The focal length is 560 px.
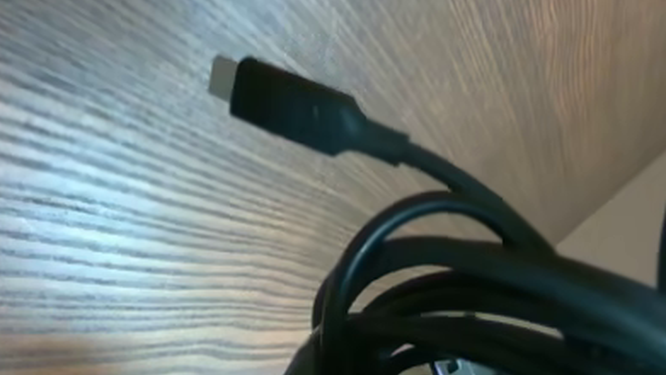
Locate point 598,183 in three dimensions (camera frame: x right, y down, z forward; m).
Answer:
(0.292, -0.005, 0.602)

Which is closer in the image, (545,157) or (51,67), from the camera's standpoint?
(51,67)

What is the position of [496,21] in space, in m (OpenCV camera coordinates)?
(0.069, -0.070, 0.230)

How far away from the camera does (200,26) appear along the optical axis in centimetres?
14.7

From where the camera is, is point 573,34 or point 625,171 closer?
point 573,34

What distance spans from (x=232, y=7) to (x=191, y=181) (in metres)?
0.068

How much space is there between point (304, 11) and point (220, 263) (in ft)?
0.416

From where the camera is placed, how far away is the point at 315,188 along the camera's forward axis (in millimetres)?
246

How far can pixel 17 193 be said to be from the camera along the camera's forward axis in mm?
153

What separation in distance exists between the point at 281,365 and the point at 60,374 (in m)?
0.202

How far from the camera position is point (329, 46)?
0.182 meters

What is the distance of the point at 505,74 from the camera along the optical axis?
271mm

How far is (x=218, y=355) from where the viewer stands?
32.8cm

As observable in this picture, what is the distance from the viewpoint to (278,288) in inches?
12.01

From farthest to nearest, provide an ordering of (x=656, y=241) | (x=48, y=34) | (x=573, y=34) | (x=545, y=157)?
(x=656, y=241)
(x=545, y=157)
(x=573, y=34)
(x=48, y=34)

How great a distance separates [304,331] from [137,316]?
0.168 metres

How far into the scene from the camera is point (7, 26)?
0.118 meters

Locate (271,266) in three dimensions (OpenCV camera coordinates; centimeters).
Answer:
(-3.1, 4.0, 28.1)

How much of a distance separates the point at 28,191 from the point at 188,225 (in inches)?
2.58

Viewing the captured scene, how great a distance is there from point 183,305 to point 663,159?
68.2 cm

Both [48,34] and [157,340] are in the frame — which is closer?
[48,34]

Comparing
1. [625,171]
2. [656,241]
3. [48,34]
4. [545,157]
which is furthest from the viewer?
[656,241]

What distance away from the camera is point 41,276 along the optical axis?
184 mm
